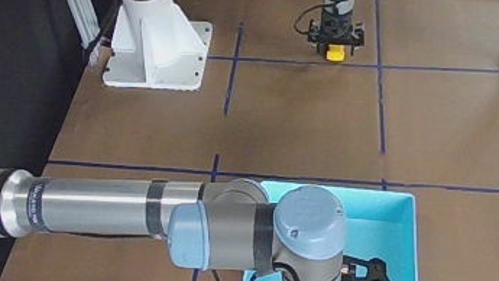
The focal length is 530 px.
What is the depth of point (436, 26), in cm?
156.8
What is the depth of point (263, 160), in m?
1.272
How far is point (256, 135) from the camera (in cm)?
132.2
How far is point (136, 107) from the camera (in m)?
1.374
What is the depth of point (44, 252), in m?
1.131
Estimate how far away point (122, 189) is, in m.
0.717
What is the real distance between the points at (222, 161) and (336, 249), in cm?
73.9
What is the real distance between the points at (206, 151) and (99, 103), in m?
0.332
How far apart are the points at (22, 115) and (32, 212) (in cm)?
71.9
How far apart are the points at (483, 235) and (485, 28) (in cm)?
71.8
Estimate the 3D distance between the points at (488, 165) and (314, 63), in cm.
53.7
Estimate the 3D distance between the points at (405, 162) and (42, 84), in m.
0.972
